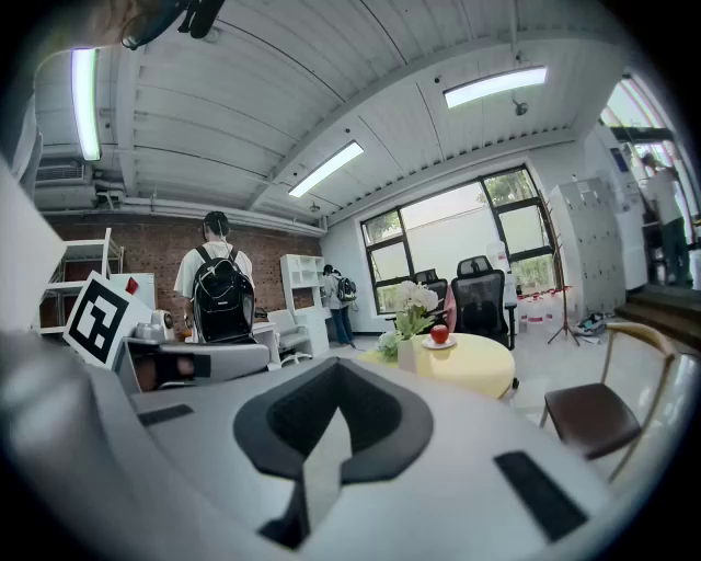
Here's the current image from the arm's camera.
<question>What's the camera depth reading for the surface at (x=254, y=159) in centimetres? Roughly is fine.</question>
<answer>Approximately 174 cm</answer>
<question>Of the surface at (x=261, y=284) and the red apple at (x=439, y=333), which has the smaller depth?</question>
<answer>The red apple at (x=439, y=333)</answer>
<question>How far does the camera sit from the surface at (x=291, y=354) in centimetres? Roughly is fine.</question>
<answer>Approximately 273 cm</answer>
